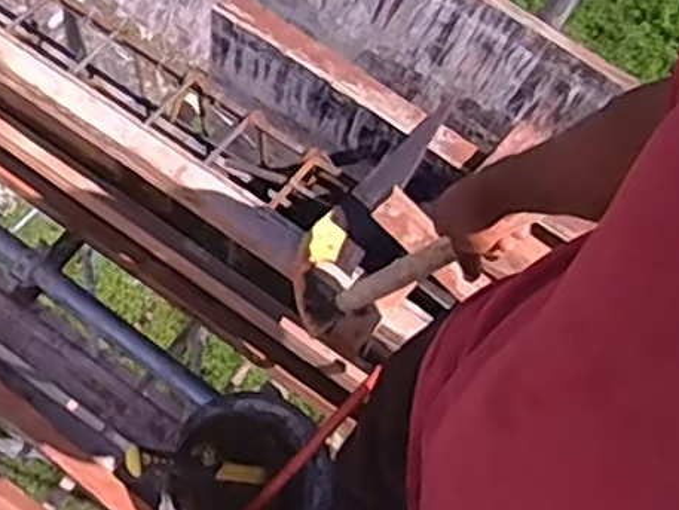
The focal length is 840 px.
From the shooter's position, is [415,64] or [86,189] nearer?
[86,189]

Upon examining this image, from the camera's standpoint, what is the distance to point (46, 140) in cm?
152.7

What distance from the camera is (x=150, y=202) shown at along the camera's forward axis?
1451 millimetres

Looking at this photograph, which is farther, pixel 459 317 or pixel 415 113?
pixel 415 113

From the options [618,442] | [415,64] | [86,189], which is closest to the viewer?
[618,442]

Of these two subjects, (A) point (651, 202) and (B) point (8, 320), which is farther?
(B) point (8, 320)

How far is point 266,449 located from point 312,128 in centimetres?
56.5

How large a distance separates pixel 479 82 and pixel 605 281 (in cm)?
138.2

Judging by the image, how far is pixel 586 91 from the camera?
1560 mm

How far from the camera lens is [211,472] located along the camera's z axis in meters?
1.341

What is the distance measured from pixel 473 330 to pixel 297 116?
96.4 cm

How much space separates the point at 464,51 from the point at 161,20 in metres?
0.729

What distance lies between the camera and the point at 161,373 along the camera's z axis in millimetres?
1578

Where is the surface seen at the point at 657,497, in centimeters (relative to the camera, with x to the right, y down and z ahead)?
(9.8, 7.5, 27.3)

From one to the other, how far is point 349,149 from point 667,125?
3.918 ft

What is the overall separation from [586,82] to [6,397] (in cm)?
117.9

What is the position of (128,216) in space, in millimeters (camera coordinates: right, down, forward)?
(-384, -70, 1511)

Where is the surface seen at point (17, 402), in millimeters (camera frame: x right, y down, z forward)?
(-569, 260, 1459)

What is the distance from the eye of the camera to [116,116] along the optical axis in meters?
1.297

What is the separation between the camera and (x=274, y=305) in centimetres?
145.4

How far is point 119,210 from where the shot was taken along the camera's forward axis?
4.939 feet

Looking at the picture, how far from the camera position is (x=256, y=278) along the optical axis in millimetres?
1456

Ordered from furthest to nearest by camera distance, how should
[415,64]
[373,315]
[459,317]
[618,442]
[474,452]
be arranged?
1. [415,64]
2. [373,315]
3. [459,317]
4. [474,452]
5. [618,442]
